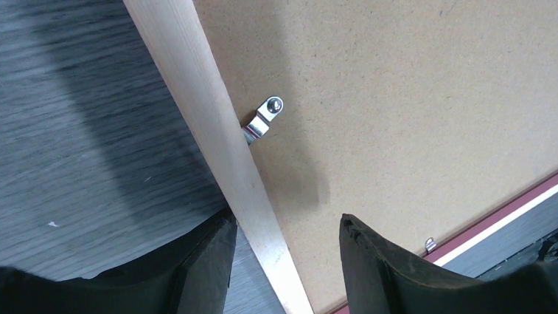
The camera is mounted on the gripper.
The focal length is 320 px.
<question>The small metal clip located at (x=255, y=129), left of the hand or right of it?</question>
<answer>Left</answer>
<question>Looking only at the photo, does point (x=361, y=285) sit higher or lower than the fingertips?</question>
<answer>Lower</answer>
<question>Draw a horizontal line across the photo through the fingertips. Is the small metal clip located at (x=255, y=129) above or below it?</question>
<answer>Above</answer>
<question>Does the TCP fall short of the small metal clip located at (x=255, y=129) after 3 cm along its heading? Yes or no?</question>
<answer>No</answer>
